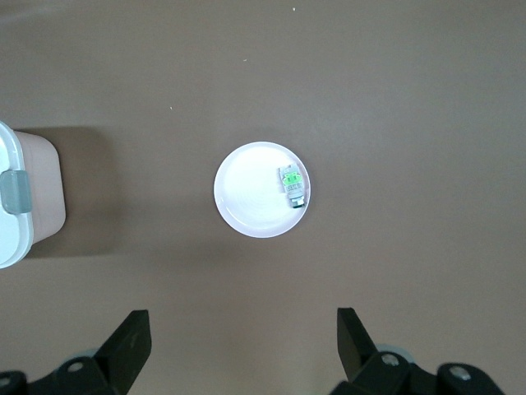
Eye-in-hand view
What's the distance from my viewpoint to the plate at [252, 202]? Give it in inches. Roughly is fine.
24in
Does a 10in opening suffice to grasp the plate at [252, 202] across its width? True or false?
true
